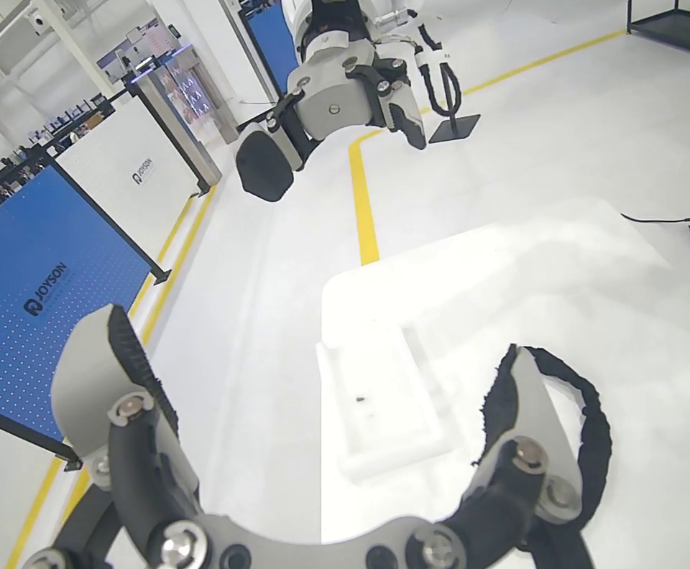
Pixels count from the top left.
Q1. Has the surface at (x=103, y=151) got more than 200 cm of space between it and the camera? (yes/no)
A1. Yes.

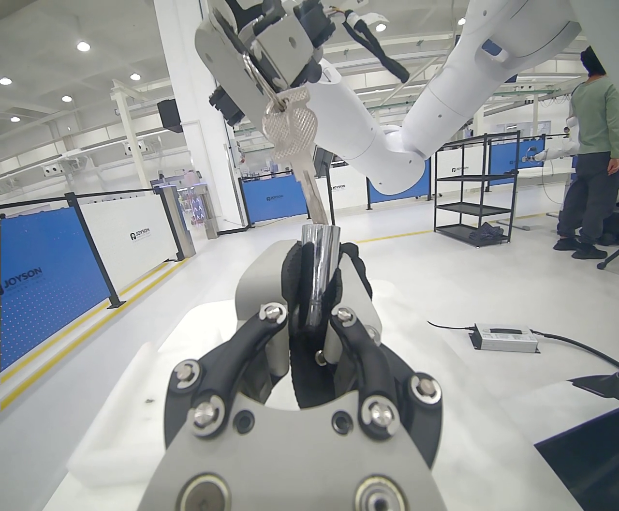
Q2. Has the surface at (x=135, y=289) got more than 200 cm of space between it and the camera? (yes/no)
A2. Yes.

